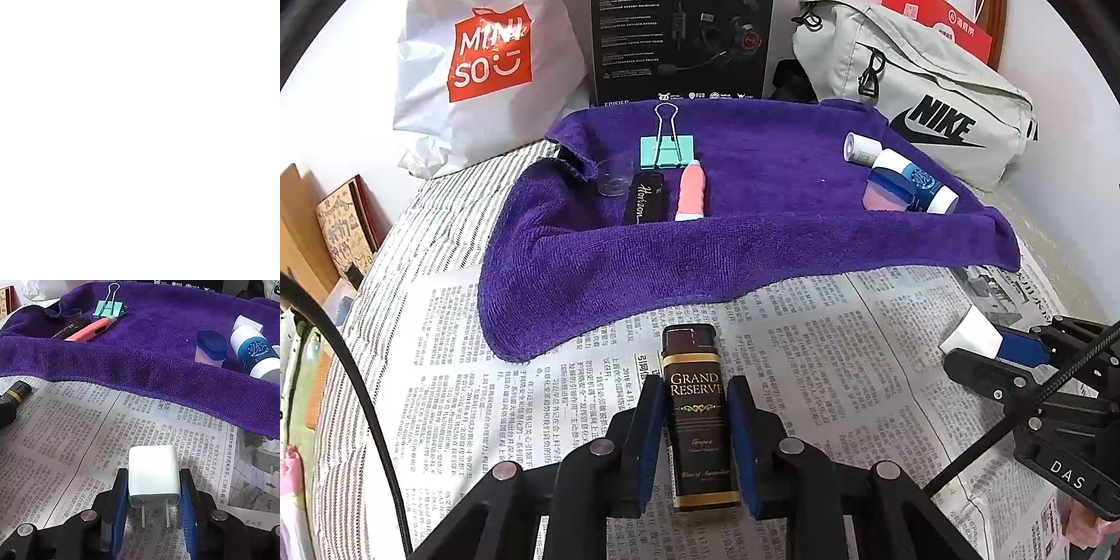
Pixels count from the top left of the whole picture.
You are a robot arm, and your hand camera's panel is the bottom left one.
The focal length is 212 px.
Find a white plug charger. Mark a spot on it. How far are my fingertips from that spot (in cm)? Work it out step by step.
Where the fingertips would meet: at (156, 480), depth ~ 12.9 cm
White plug charger: at (154, 476), depth ~ 10.4 cm
Forward = object depth - fingertip depth = 10.4 - 12.9 = -2.5 cm
Right of the fingertips ~ -0.1 cm
Down from the fingertips ~ -0.9 cm
Distance = sqrt(forward**2 + right**2 + down**2) = sqrt((-2.5)**2 + (-0.1)**2 + (-0.9)**2) = 2.7 cm
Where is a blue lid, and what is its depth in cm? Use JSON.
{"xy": [210, 348], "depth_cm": 15.7}
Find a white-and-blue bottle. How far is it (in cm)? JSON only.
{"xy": [261, 355], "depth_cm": 15.5}
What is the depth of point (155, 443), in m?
0.14
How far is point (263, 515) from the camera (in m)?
0.11
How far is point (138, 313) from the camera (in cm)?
27.3
